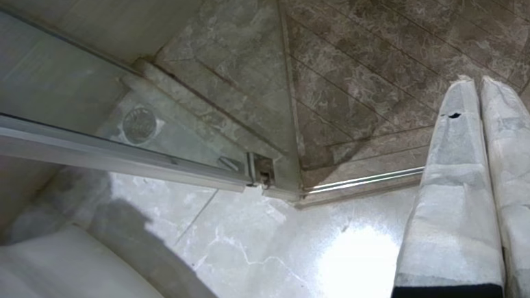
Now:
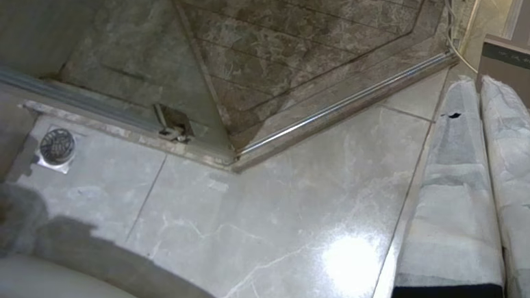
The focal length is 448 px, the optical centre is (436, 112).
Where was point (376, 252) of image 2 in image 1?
hidden
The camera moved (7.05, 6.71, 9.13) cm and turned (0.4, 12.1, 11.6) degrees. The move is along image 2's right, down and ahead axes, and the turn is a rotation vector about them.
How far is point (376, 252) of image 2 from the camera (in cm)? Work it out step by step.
Same point in image 1: hidden, so can't triangulate
Depth ≈ 55.4 cm
